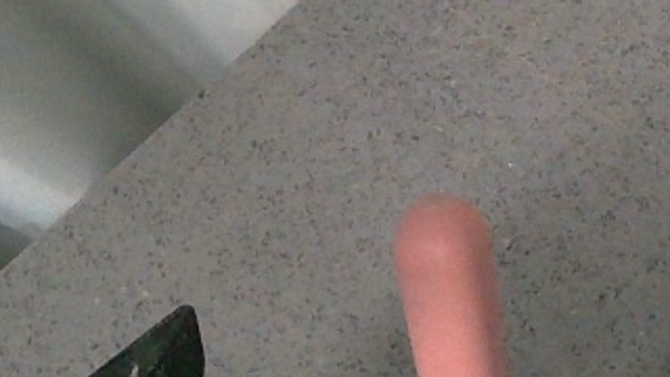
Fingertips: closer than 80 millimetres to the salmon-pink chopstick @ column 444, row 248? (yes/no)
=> yes
